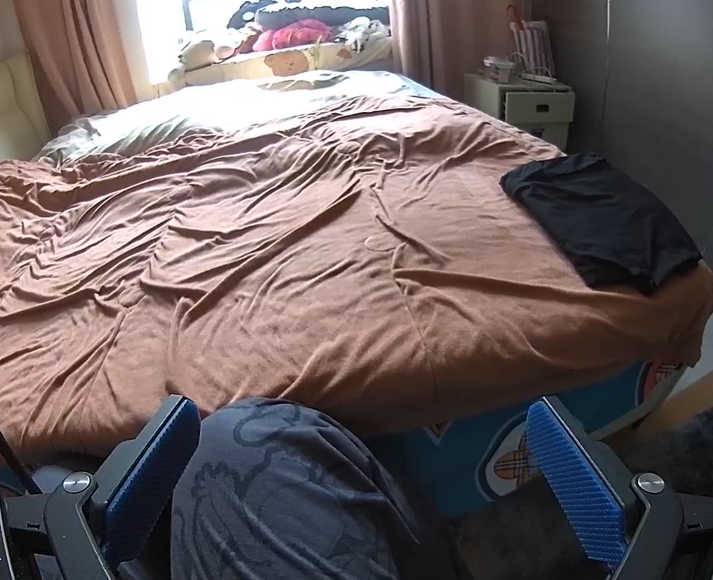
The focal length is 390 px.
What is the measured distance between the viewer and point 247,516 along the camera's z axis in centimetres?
20.9

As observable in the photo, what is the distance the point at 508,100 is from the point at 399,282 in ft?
3.962

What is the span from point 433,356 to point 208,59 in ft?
5.684

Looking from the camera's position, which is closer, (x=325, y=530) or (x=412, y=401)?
(x=325, y=530)

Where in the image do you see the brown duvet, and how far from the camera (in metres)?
[270,252], 0.487 metres

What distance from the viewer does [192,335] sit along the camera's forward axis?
37.9 centimetres

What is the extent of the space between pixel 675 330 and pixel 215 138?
0.980 meters

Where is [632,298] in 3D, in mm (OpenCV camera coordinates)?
(308, 9, 381)

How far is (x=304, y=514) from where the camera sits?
21.8 centimetres

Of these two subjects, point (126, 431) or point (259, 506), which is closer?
point (259, 506)

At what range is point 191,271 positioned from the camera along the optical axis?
1.561 feet

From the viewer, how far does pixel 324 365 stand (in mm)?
343

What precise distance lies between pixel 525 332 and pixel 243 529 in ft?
0.962

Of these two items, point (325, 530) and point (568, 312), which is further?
point (568, 312)

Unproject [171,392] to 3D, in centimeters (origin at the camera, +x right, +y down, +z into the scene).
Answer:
(-16.2, 9.0, 32.3)

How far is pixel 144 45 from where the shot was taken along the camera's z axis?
3.830ft

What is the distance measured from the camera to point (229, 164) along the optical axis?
0.740 metres

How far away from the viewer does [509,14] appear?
53.00 inches
